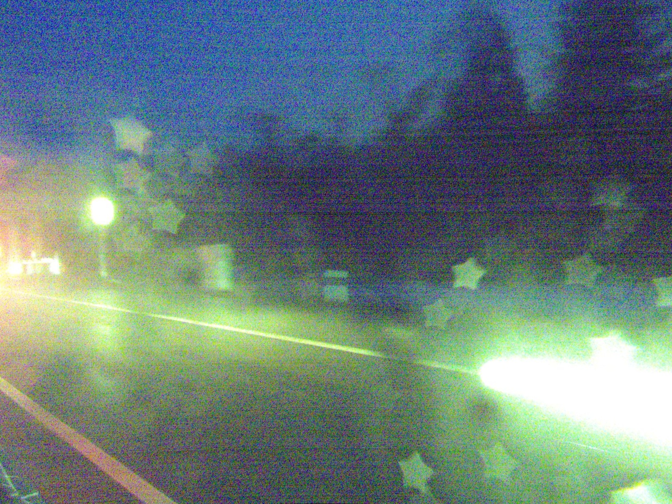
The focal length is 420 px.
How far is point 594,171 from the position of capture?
15.8 metres

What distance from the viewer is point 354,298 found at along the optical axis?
48.7ft

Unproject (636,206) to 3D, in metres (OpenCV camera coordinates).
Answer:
(9.53, -1.41, 13.47)

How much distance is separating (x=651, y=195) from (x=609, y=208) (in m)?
1.15

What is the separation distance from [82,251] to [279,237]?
133ft

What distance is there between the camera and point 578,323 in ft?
29.5

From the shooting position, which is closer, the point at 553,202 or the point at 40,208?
the point at 553,202

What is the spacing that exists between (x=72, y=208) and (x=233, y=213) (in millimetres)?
18670

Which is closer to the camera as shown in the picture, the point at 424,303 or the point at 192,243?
the point at 424,303

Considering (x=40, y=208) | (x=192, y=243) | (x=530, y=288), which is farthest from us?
(x=40, y=208)

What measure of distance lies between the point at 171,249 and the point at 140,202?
519 inches

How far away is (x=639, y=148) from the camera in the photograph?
1536cm

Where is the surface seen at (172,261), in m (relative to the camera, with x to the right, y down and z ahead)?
(-10.75, 0.61, 27.28)

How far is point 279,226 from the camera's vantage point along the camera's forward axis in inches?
868

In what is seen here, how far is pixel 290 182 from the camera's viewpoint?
2829cm

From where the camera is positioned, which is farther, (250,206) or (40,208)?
(40,208)

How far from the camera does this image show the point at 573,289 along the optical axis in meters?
12.7

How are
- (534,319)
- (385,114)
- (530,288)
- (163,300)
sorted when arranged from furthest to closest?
(163,300) > (530,288) > (534,319) > (385,114)

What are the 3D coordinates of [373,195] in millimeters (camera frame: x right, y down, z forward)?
(1909, -2782, 21343)

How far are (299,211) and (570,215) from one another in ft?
46.0

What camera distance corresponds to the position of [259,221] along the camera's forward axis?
82.5 ft

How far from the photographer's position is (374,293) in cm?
1533

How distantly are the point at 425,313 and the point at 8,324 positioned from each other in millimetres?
9490
